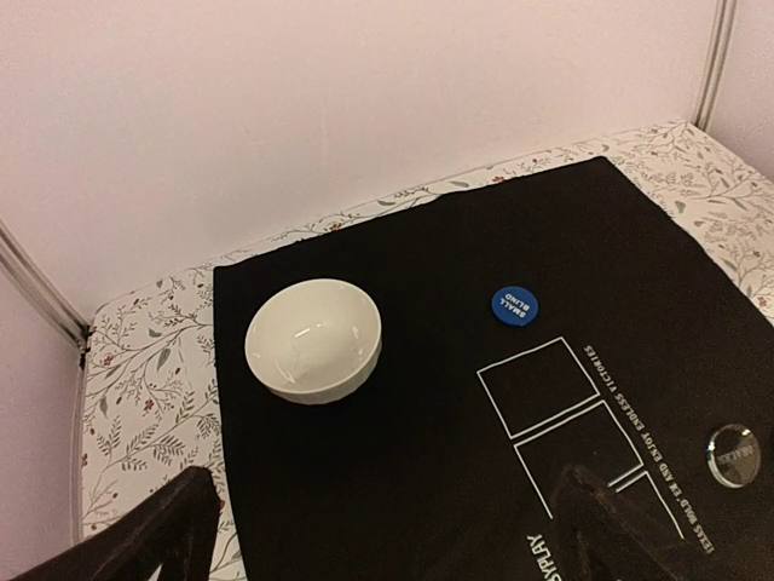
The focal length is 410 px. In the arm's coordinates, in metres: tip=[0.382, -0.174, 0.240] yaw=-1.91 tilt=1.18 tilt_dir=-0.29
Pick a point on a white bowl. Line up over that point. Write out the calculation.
White bowl: pixel (312, 341)
Going straight down, the gripper lands at: (419, 557)
Gap right in the image ≈ -0.093 m
Gap up in the image ≈ 0.193 m
Image right, in the arm's axes = (cos(yaw), sin(yaw)) = (cos(-1.91), sin(-1.91)) = (-0.333, -0.943)
Image up, in the arm's axes = (-sin(yaw), cos(yaw)) = (0.943, -0.333)
Move = gap right × image right + gap up × image up = -0.093 × (-0.333, -0.943) + 0.193 × (0.943, -0.333) = (0.213, 0.023) m
Target = tip + move = (0.382, -0.174) + (0.213, 0.023) = (0.595, -0.151) m
Length of the move = √(0.213² + 0.023²) = 0.214 m
Lined up before the move (within 0.02 m)? 0.214 ≥ 0.02, so no
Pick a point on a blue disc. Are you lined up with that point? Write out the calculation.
Blue disc: pixel (514, 305)
Going straight down, the gripper lands at: (419, 557)
Gap right in the image ≈ 0.108 m
Gap up in the image ≈ 0.231 m
Image right, in the arm's axes = (cos(yaw), sin(yaw)) = (cos(-1.91), sin(-1.91)) = (-0.333, -0.943)
Image up, in the arm's axes = (-sin(yaw), cos(yaw)) = (0.943, -0.333)
Move = gap right × image right + gap up × image up = 0.108 × (-0.333, -0.943) + 0.231 × (0.943, -0.333) = (0.182, -0.179) m
Target = tip + move = (0.382, -0.174) + (0.182, -0.179) = (0.564, -0.353) m
Length of the move = √(0.182² + (-0.179)²) = 0.255 m
Lined up (within 0.02 m)? 0.255 ≥ 0.02, so no
